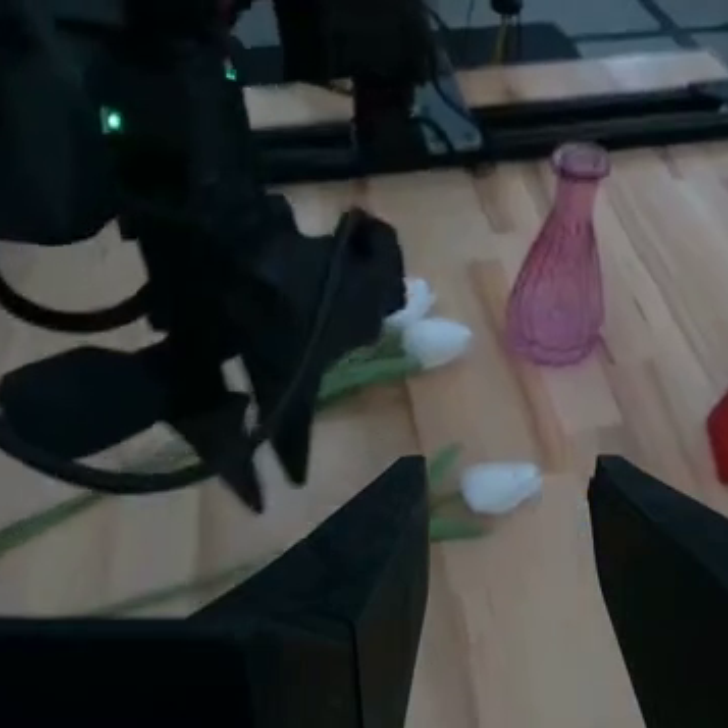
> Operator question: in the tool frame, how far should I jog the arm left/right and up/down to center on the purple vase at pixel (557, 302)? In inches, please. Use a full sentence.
To center the purple vase at pixel (557, 302) on the tool axis, the gripper moves 2.3 inches to the right and 2.2 inches down.
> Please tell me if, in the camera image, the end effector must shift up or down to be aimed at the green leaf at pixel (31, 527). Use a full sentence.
In the gripper's camera frame, the direction toward the green leaf at pixel (31, 527) is down.
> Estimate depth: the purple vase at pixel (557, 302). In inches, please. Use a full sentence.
Relative to the camera, the purple vase at pixel (557, 302) sits at a depth of 17.2 inches.
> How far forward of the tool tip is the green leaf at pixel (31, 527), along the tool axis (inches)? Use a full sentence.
In the pointing direction, the distance still to close between the jaws and the green leaf at pixel (31, 527) is 8.9 inches.
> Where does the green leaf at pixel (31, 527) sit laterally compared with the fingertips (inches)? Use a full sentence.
To be in line with the green leaf at pixel (31, 527), the fingertips should slide 10.0 inches to the left.
